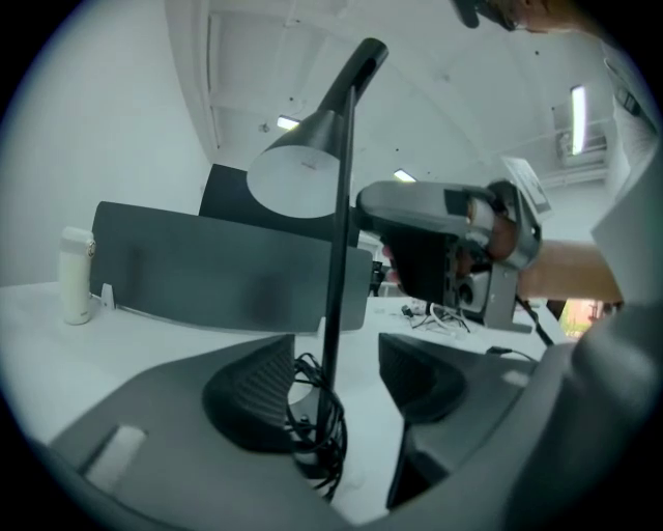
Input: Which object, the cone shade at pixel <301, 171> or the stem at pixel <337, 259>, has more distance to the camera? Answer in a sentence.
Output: For the cone shade at pixel <301, 171> versus the stem at pixel <337, 259>, the deeper object is the cone shade.
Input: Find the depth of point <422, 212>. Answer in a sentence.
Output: Point <422, 212> has a depth from the camera of 95 mm.
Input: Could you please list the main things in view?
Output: Desk lamp, cables, white table, dark panels, pale bottle, handheld device, gripper jaws
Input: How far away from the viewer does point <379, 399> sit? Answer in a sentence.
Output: Along the camera's viewing axis, point <379, 399> is 186 mm out.
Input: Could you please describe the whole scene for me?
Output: This is a wide, fisheye view of an indoor space with white walls and a white ceiling with bright lights. A black lamp with cables bundled around its lower part stands on a white table between two ridged gripper jaws, with dark panels and a pale bottle behind it. On the right, a person's arm reaches in with a grey and black device at the hand.
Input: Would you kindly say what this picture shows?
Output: A black desk lamp stands on a white table behind the two dark jaws of a gripper, with a hand-worn or handheld device to the right.
